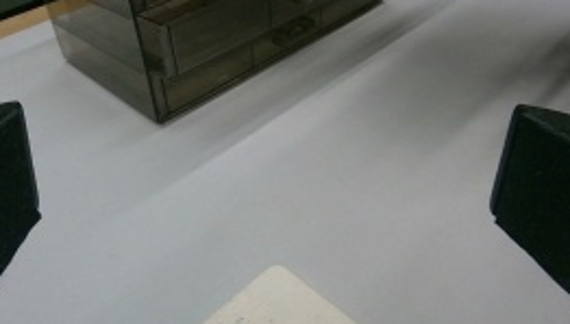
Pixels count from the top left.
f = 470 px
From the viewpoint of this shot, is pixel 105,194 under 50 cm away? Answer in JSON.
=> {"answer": true}
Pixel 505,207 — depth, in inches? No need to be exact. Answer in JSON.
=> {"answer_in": 4}
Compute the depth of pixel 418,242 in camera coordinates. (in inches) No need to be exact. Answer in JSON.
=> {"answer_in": 8}
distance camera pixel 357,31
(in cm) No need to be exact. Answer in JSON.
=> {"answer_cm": 37}
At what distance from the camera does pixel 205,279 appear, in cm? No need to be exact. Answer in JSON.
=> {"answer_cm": 20}
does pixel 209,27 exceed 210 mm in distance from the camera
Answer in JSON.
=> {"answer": true}
